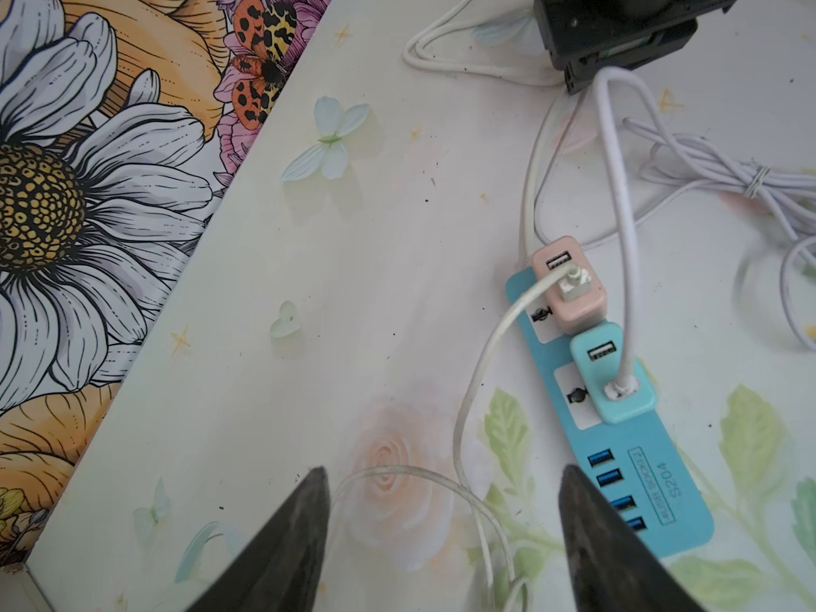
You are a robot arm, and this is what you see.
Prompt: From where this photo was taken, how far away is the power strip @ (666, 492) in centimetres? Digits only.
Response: 18.4

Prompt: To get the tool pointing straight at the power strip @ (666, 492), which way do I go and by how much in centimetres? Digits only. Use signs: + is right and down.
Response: [+11.0, +8.4]

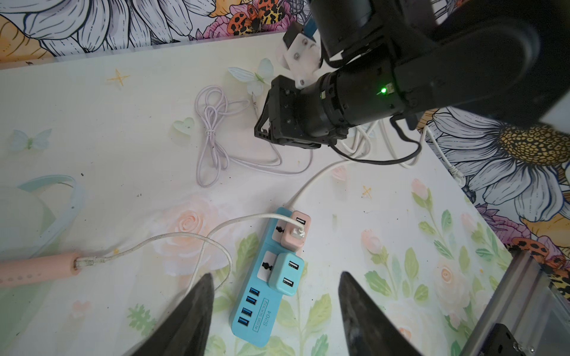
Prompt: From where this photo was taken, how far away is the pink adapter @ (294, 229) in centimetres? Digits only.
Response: 24.1

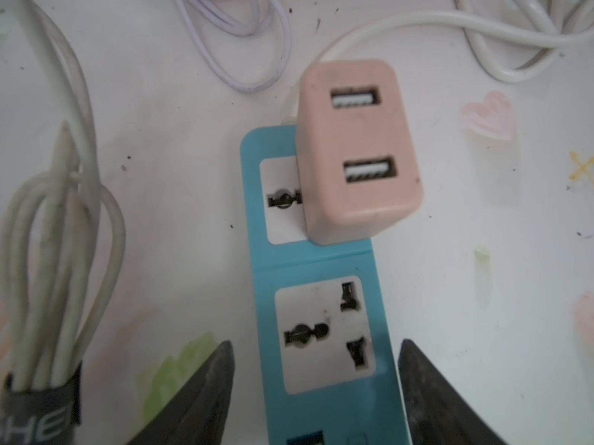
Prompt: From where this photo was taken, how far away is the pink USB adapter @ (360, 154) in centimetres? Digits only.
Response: 6.3

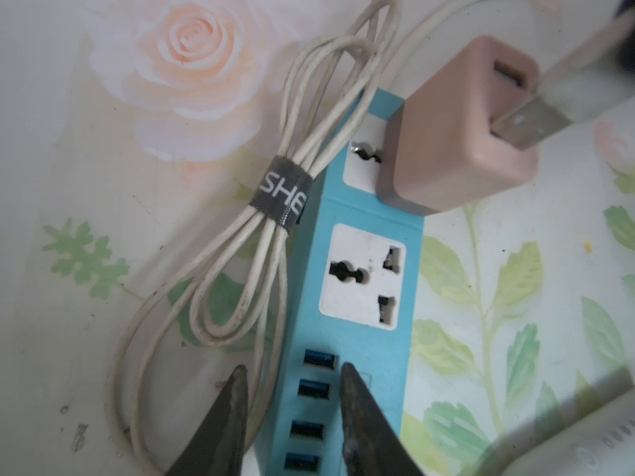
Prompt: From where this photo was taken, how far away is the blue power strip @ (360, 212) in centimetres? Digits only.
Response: 11.0

